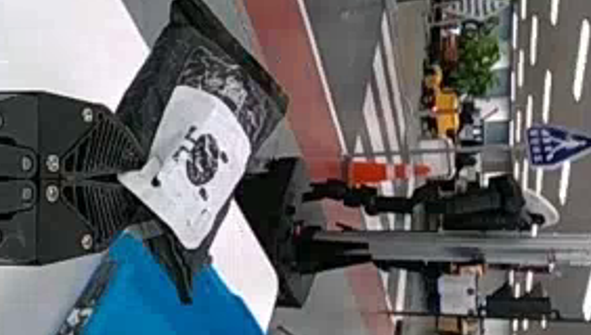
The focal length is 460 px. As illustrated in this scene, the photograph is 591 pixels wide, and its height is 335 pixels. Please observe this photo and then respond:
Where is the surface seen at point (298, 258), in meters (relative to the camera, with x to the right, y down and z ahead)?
(0.013, 0.420, 2.081)

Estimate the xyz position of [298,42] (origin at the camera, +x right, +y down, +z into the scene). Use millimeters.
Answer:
(20, -901, 3300)

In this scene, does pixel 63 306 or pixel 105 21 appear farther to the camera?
pixel 105 21

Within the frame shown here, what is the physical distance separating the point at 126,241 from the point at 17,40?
0.716ft

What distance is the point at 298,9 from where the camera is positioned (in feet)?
10.963

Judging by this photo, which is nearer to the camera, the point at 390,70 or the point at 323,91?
the point at 323,91

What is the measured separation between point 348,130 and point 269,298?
3680mm

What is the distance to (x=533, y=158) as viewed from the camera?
11.157 ft

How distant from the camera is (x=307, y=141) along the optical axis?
3340 mm

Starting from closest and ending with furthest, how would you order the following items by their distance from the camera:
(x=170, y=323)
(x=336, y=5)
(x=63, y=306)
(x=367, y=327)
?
1. (x=63, y=306)
2. (x=170, y=323)
3. (x=336, y=5)
4. (x=367, y=327)

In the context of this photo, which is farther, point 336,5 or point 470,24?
point 470,24

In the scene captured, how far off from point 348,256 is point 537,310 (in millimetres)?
4933

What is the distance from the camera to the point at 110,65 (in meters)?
0.517

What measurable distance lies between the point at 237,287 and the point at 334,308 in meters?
3.337

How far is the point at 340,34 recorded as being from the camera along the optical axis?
438.9 cm

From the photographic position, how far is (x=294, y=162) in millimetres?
2213

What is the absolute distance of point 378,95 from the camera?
5784 millimetres

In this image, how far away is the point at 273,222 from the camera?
6.459ft

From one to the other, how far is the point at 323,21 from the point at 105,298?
375.4 centimetres

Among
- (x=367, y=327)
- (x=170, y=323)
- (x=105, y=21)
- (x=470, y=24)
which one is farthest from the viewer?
(x=470, y=24)

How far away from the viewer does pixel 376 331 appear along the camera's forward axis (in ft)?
17.301

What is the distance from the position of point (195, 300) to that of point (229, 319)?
0.200 ft

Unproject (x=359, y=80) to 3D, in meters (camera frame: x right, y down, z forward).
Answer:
(0.695, -0.953, 5.011)
